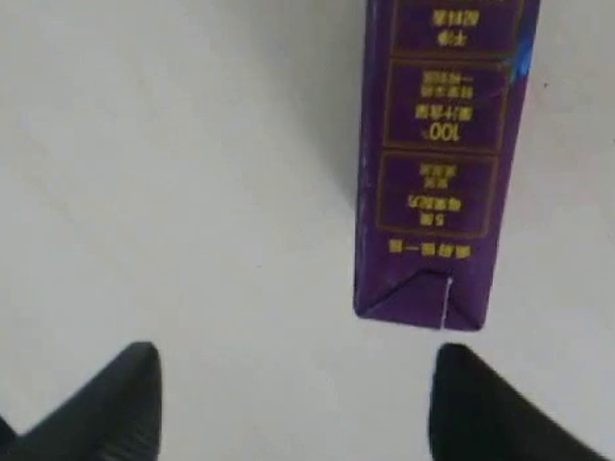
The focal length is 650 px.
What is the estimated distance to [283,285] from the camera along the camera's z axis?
0.220 metres

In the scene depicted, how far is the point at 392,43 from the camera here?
0.441 feet

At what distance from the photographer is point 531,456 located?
0.082 m

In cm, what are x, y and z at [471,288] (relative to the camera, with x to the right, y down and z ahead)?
(3.8, 1.4, 15.3)

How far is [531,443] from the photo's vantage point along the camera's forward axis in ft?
0.278

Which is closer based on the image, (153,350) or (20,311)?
(153,350)

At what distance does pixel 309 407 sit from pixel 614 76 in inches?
5.84

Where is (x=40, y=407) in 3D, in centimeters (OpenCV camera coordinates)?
(-10.4, 6.9, 25.4)

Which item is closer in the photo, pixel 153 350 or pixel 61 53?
pixel 153 350

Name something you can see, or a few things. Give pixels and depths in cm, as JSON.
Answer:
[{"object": "purple carton", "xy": [448, 126], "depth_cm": 13.9}, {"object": "table", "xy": [82, 126], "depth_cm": 20.6}]

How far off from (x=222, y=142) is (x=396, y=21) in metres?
0.085

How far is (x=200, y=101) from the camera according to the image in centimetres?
19.8

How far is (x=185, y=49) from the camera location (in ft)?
0.630

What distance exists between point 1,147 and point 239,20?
0.090 metres

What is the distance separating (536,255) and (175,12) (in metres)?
0.132

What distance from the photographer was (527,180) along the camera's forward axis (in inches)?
7.68

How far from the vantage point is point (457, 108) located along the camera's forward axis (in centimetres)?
13.7

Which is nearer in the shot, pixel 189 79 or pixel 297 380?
pixel 189 79
